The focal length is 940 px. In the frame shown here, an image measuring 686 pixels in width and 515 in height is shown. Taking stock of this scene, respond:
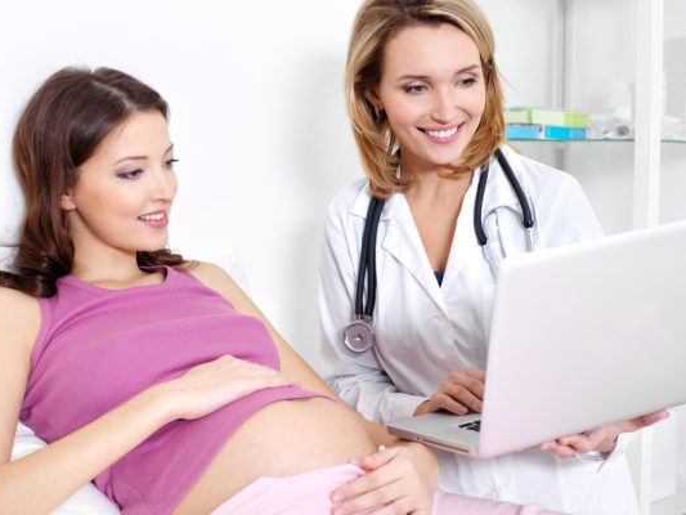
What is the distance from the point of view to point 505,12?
7.85ft

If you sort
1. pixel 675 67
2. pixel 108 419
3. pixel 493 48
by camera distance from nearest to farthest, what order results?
pixel 108 419, pixel 493 48, pixel 675 67

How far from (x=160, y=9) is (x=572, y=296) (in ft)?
3.14

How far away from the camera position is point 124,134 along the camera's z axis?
4.61 feet

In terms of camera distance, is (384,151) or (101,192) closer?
(101,192)

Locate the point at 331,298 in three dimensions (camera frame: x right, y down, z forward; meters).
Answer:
(-0.02, 0.08, 1.75)

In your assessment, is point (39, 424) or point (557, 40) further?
point (557, 40)

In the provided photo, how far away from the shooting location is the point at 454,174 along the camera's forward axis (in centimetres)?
167

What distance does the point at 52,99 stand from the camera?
55.8 inches

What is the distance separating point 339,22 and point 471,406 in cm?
93

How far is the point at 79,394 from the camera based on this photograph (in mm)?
1307

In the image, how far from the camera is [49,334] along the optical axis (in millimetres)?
1352

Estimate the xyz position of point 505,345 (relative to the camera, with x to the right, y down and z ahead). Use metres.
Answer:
(0.18, 0.10, 1.07)

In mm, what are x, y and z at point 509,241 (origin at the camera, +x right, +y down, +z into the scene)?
(284, -28, 1603)

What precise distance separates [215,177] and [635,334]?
2.92 feet

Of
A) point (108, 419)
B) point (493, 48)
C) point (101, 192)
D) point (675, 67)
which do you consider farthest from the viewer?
point (675, 67)

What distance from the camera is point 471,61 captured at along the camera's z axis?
62.3 inches

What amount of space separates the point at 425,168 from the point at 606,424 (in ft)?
2.10

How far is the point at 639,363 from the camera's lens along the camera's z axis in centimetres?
118

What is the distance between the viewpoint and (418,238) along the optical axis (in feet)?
5.40

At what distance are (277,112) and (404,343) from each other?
21.0 inches

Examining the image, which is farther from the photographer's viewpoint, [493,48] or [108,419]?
[493,48]

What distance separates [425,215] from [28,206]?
0.69 metres
